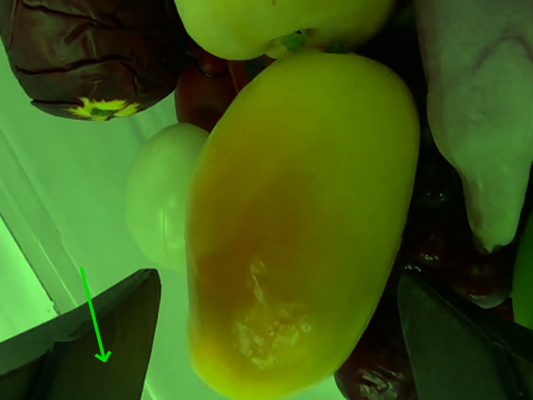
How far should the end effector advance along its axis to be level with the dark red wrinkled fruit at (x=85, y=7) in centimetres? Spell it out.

five centimetres

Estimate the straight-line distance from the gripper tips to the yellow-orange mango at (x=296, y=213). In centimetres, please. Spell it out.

four centimetres

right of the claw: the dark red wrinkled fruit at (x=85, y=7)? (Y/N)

N

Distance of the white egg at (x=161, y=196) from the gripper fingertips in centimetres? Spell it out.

five centimetres

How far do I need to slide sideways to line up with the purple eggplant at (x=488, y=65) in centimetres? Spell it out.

right by five centimetres

